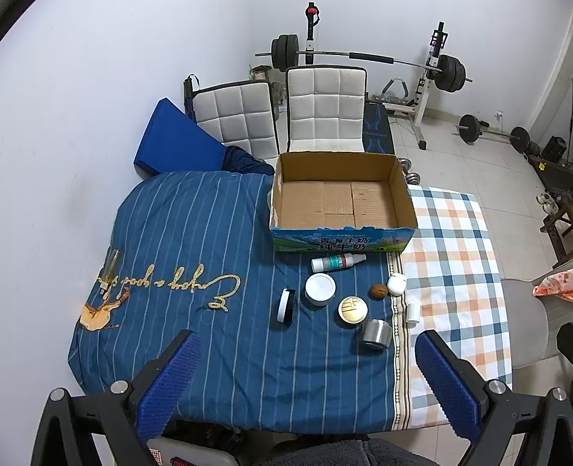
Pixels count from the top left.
real distance the spot at (208, 434) to the spot at (439, 236) = 45.0in
point-to-point distance the spot at (260, 102)–the spot at (506, 270) = 70.0in
the spot at (260, 102) vs the spot at (506, 270) farther = The spot at (506, 270)
front-most of the spot at (135, 163), the spot at (280, 97) = The spot at (135, 163)
